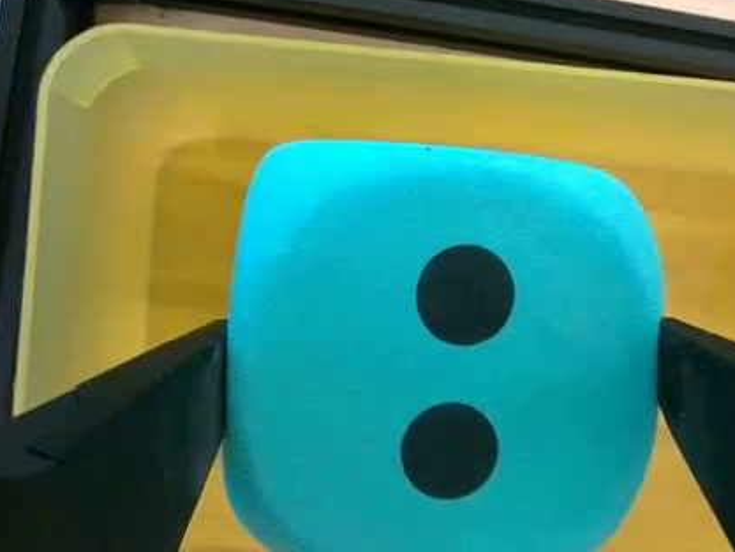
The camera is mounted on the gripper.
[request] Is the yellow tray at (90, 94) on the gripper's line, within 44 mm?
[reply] No
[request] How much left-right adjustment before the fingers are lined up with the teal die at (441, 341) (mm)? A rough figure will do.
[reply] 2 mm to the left or so.
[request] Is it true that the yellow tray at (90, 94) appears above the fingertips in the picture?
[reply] Yes.
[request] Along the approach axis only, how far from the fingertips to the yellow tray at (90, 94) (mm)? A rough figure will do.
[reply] The yellow tray at (90, 94) is 54 mm ahead.
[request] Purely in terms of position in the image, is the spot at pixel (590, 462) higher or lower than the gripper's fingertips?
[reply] The spot at pixel (590, 462) is lower in the image.
